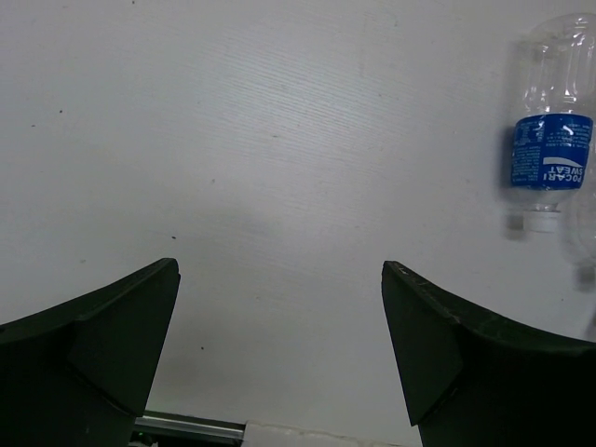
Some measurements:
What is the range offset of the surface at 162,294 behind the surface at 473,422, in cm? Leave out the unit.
5.9
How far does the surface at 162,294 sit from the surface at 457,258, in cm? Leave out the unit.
35.0
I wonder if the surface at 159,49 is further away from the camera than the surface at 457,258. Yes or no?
no
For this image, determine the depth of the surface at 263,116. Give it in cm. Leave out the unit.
35.6
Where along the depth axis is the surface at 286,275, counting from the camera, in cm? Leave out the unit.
37.1
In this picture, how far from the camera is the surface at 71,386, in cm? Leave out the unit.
8.0
